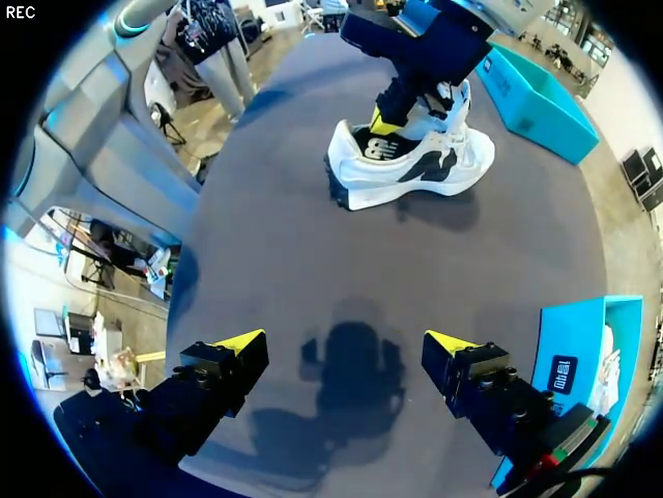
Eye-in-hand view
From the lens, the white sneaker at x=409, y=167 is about 24.6 centimeters away.
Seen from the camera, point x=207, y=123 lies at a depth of 152.2 centimeters.
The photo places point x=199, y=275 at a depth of 30.3 centimeters.
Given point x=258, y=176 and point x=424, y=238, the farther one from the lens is point x=258, y=176.
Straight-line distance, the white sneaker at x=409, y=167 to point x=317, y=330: 23.8 centimeters.
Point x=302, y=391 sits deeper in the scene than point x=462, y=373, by 17.8 centimeters.
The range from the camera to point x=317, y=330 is 27.2 centimeters.
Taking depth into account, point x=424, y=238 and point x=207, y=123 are 228.0 centimeters apart.
